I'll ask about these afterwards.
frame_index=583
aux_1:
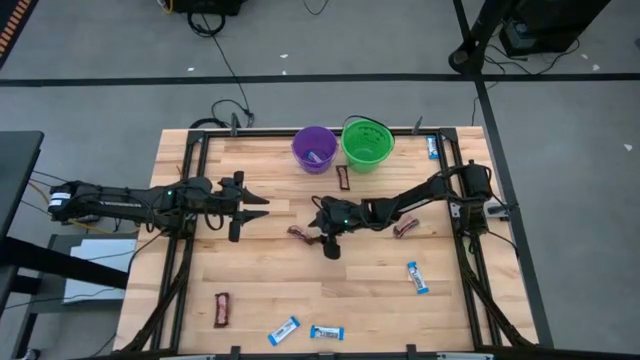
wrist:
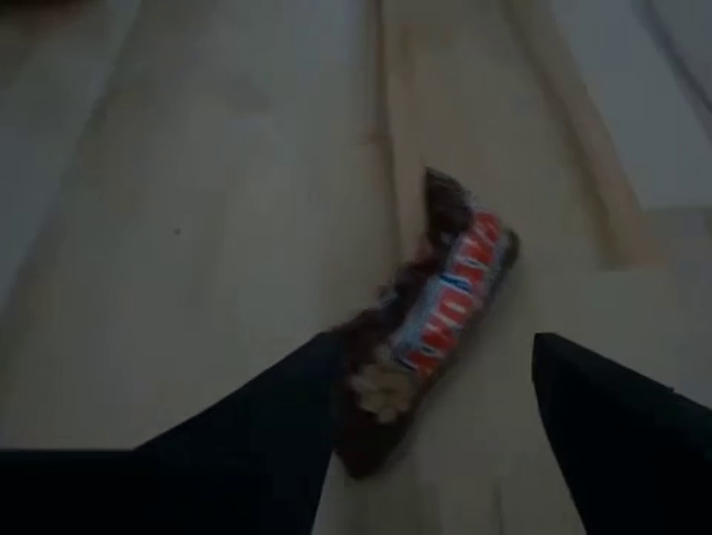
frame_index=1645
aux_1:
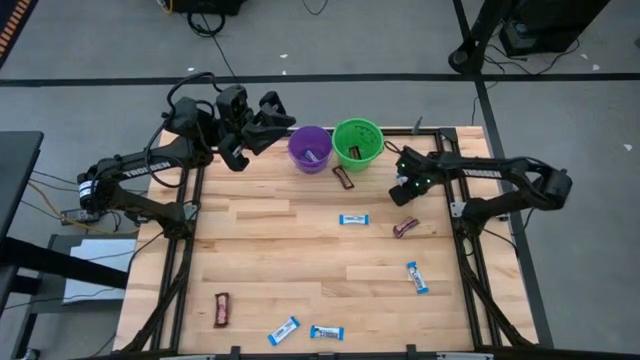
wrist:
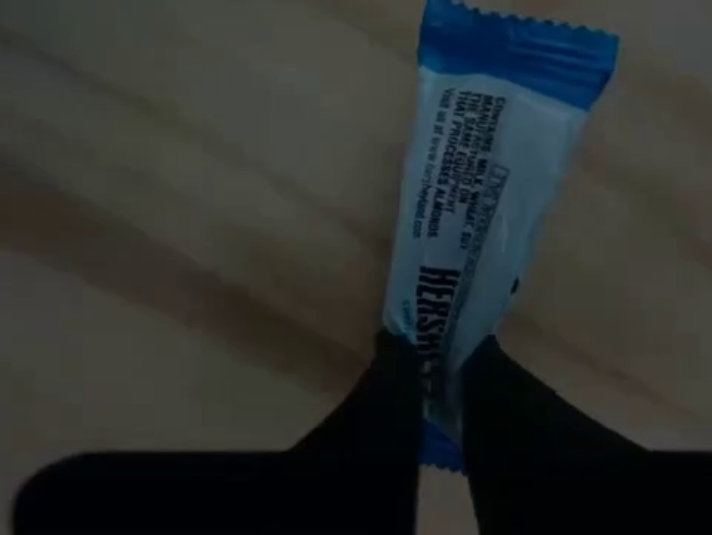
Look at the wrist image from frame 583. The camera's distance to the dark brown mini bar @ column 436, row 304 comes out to fourteen centimetres.
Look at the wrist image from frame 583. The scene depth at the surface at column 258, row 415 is seven centimetres.
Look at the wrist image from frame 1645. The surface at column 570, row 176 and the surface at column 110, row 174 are eleven centimetres apart.
